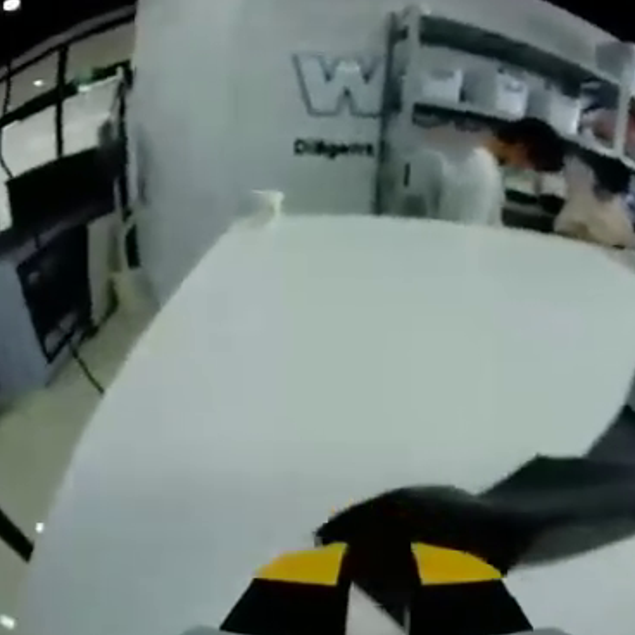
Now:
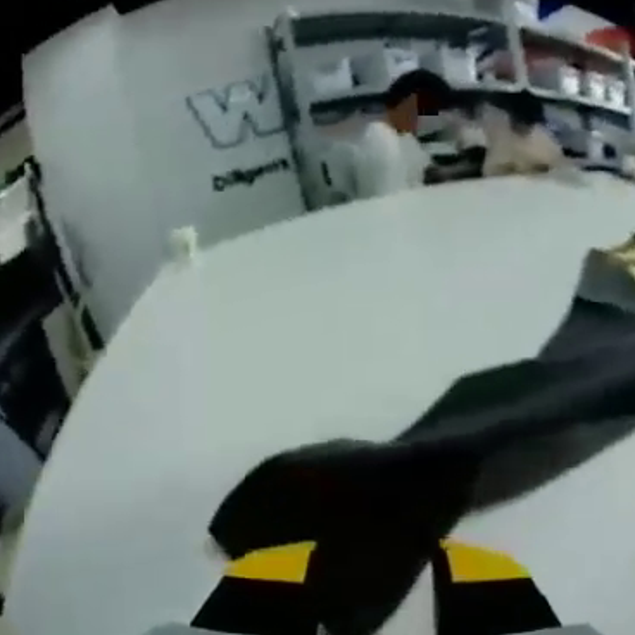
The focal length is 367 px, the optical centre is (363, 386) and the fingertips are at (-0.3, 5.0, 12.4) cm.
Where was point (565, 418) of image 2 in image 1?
[594, 511]
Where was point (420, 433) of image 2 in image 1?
[492, 494]
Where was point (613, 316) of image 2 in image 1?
out of view
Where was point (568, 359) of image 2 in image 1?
[608, 464]
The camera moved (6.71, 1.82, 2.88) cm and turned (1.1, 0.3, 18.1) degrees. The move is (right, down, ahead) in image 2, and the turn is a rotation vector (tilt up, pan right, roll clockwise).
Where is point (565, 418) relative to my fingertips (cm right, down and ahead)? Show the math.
Match in image 1: (594, 511)
Lens distortion: too large to triangulate
Estimated depth: about 16.6 cm
Right of the camera: about 10.2 cm
Down from the camera: about 1.6 cm
Offset = (right, down, depth) - fingertips = (10.2, 1.6, 16.6) - (-0.3, 5.0, 12.4) = (10.5, -3.4, 4.2) cm
Between the fingers? no
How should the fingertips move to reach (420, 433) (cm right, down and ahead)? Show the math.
Match in image 1: (492, 494)
Lens distortion: too large to triangulate
Estimated depth: about 17.2 cm
Right of the camera = (x - centre x) * depth / focal length = (420 - 363) * 17.2 / 367 = 2.7 cm
Down from the camera = (y - centre y) * depth / focal length = (433 - 386) * 17.2 / 367 = 2.2 cm
Offset = (right, down, depth) - fingertips = (2.7, 2.2, 17.2) - (-0.3, 5.0, 12.4) = (3.0, -2.8, 4.8) cm
Between the fingers? no
